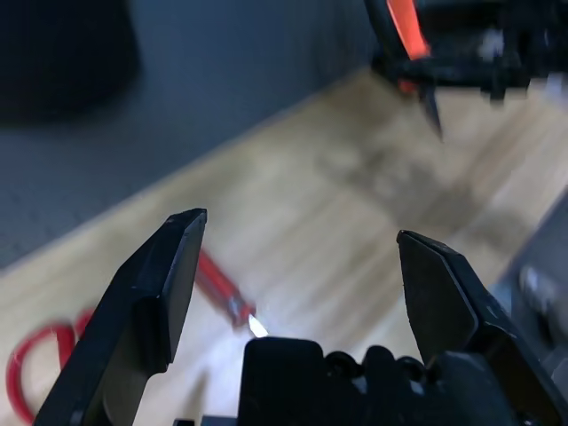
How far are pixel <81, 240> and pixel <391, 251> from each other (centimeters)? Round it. ~28 centimeters.
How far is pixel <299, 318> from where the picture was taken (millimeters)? ~289 millimeters.
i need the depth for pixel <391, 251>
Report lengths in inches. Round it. ~13 inches.
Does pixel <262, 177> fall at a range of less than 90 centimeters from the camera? Yes.
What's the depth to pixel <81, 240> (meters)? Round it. ~0.31 meters.
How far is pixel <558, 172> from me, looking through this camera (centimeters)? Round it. ~39 centimeters.
